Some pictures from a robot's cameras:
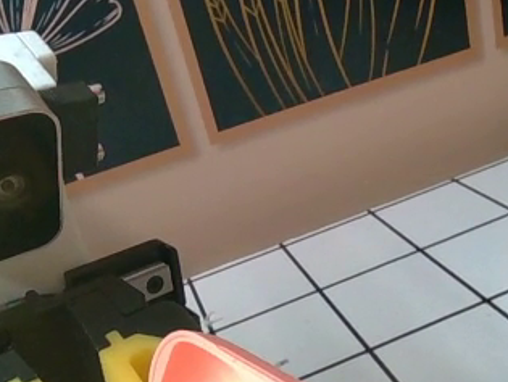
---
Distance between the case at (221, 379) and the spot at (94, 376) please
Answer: roughly 0.060 meters
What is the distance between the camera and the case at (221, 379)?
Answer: roughly 0.124 meters
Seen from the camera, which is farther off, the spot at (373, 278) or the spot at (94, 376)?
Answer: the spot at (373, 278)
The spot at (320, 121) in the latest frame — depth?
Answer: roughly 0.712 meters
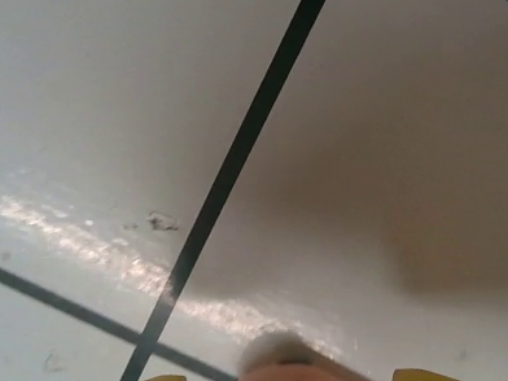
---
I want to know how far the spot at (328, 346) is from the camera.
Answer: roughly 0.114 meters
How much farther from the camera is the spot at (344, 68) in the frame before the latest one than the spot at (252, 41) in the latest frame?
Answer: 0.606 meters
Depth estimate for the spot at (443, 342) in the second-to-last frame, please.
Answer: roughly 0.452 meters
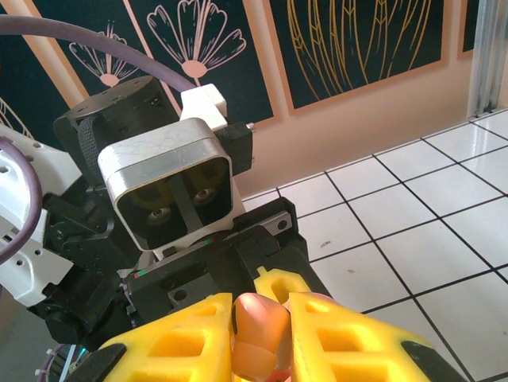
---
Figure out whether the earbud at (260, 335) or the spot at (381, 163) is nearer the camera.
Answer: the earbud at (260, 335)
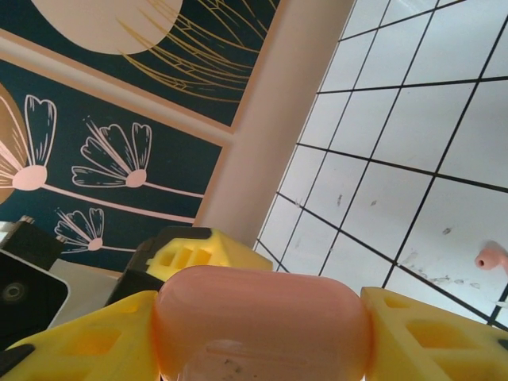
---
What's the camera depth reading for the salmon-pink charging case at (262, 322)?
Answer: roughly 0.074 meters
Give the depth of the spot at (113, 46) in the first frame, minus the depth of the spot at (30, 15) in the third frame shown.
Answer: 0.150 meters
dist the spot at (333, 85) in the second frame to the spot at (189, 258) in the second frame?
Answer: roughly 0.047 meters
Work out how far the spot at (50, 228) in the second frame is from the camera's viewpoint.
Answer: roughly 0.113 meters
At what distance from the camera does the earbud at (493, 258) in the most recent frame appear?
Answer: roughly 0.248 meters
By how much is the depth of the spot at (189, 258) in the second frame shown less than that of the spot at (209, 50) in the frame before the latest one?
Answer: 0.435 meters
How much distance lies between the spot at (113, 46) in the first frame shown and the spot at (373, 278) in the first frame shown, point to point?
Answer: roughly 0.333 meters
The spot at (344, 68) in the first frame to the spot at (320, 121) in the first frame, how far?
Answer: roughly 0.063 meters
